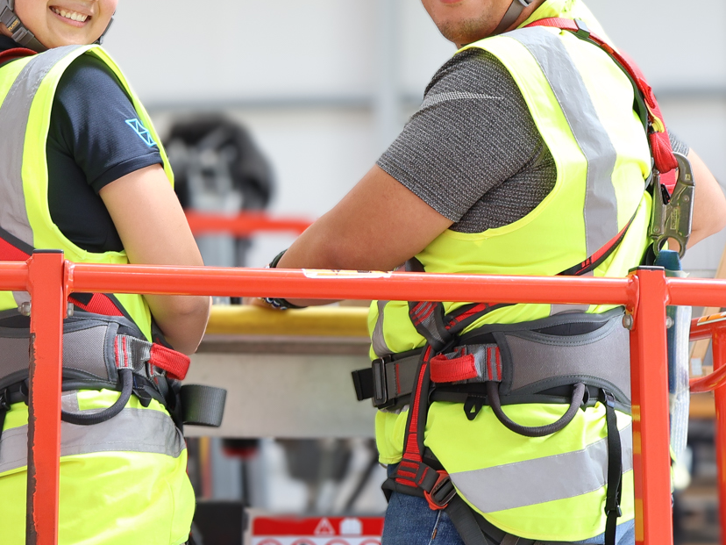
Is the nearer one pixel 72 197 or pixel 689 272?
pixel 72 197

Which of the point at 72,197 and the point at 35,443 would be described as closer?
the point at 35,443

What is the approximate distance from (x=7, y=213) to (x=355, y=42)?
1229 centimetres

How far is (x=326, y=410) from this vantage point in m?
3.45

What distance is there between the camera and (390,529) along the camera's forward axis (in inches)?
85.7

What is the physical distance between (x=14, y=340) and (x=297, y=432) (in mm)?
1512

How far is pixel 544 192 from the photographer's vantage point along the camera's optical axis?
82.4 inches

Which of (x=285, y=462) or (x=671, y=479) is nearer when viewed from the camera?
(x=671, y=479)

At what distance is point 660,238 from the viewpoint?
232 cm

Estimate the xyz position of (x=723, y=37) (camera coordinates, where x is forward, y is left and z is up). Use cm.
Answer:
(1387, -354, 231)

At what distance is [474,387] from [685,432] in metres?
0.58

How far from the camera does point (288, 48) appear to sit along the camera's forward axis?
14.3 m

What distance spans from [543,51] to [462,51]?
124 millimetres

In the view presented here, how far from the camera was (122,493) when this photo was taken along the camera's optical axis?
200 centimetres

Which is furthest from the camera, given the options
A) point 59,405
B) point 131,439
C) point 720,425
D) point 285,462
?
point 285,462

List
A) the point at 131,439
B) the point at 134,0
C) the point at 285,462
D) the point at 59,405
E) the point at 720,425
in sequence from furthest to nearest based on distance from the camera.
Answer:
the point at 134,0 > the point at 285,462 > the point at 720,425 > the point at 131,439 > the point at 59,405

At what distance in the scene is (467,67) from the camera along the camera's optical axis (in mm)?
2122

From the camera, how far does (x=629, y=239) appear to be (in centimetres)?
224

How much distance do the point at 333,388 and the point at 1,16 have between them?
4.65 feet

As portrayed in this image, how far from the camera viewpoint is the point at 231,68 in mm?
14339

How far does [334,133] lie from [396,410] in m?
12.0

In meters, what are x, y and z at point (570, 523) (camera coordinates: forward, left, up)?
(2.05, -0.30, -0.36)

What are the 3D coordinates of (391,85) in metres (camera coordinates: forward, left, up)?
(13.70, -0.28, 1.83)
